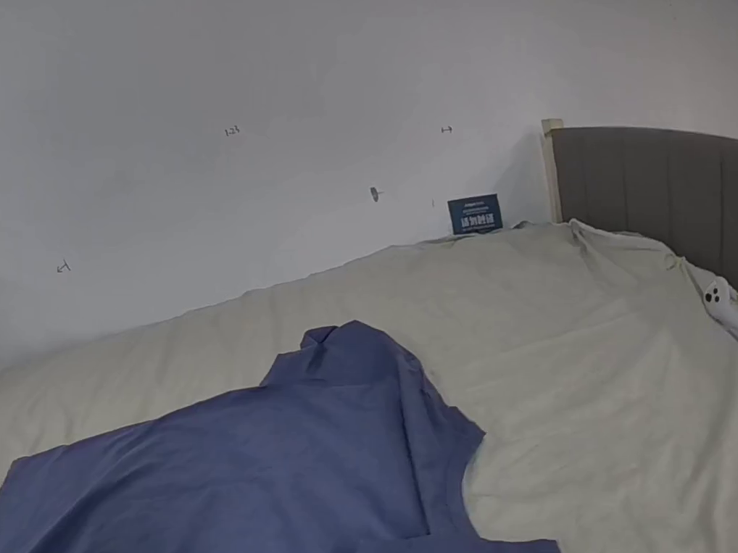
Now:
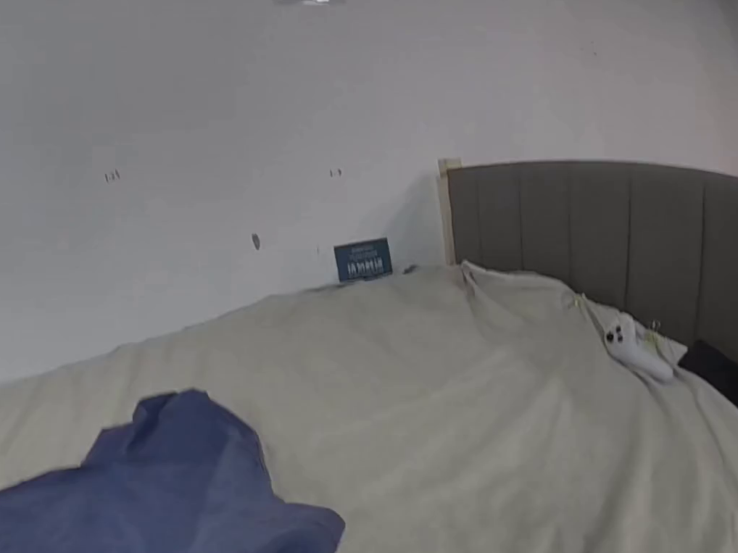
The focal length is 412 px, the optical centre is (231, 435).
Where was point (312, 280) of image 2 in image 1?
[430, 232]
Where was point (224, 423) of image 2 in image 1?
[392, 350]
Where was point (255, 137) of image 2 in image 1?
[368, 94]
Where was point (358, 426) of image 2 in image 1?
[508, 357]
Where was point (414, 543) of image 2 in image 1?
[571, 448]
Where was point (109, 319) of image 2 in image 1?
[234, 266]
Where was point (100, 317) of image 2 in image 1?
[225, 265]
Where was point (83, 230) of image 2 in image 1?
[206, 181]
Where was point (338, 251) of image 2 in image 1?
[452, 205]
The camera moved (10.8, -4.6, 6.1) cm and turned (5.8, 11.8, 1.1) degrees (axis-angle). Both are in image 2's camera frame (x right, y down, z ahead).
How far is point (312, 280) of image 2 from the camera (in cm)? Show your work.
Same point in image 1: (430, 232)
Lens distortion: too large to triangulate
Depth ≈ 114.4 cm
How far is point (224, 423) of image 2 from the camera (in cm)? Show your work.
Same point in image 1: (392, 350)
Lens distortion: too large to triangulate
Depth ≈ 48.7 cm
